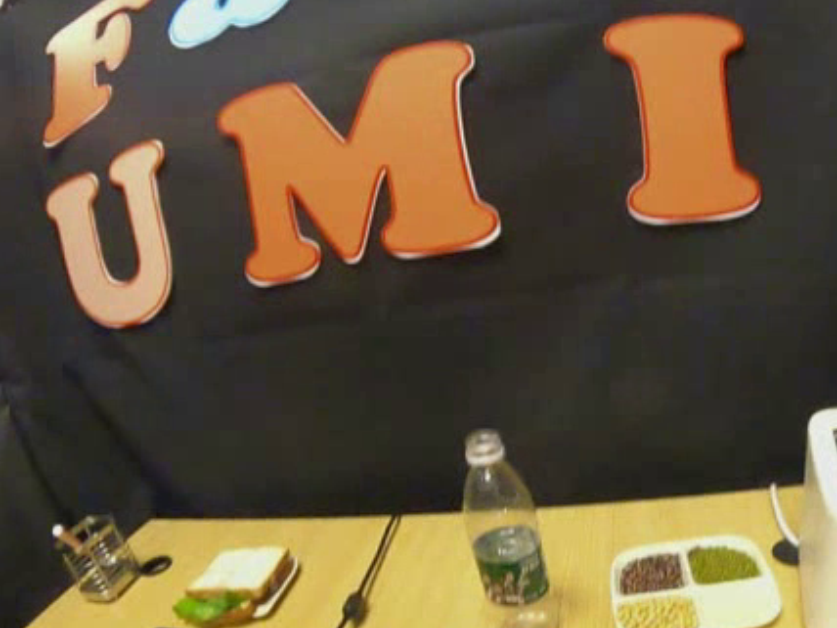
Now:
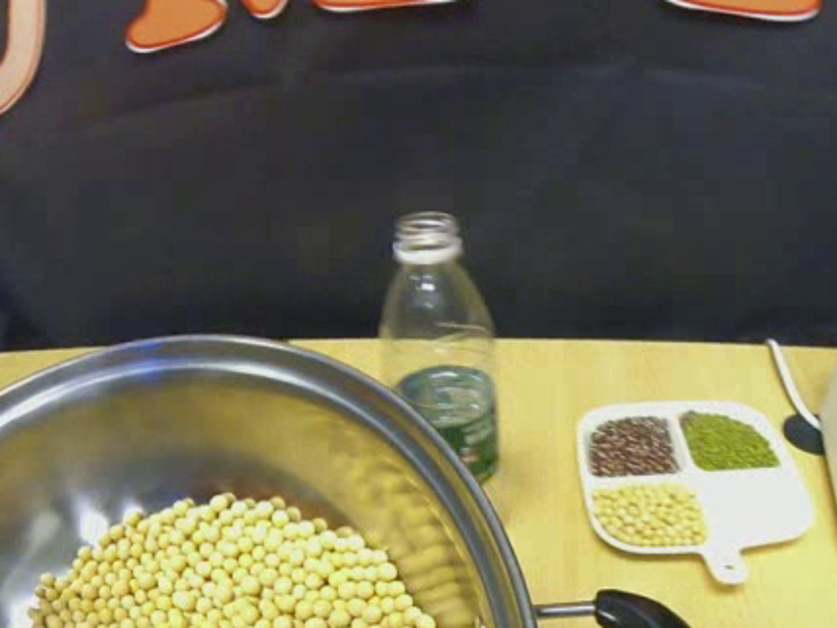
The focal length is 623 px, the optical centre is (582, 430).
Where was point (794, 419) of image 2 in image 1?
[782, 542]
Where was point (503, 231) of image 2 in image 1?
[553, 422]
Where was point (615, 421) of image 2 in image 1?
[639, 558]
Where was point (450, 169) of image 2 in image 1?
[507, 378]
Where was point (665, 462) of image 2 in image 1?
[674, 582]
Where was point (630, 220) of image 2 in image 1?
[650, 402]
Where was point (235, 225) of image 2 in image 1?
[347, 426]
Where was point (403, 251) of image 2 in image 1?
[470, 456]
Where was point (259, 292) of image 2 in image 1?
[370, 477]
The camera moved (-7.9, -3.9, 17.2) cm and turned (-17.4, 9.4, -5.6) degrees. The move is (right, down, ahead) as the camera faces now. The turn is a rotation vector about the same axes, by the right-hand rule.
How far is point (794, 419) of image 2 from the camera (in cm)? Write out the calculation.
Match in image 1: (782, 542)
Lens distortion: too large to triangulate
Depth by eye ~ 50.7 cm
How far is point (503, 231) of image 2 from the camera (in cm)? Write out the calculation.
Match in image 1: (553, 422)
Lens distortion: too large to triangulate
Depth by eye ~ 62.6 cm
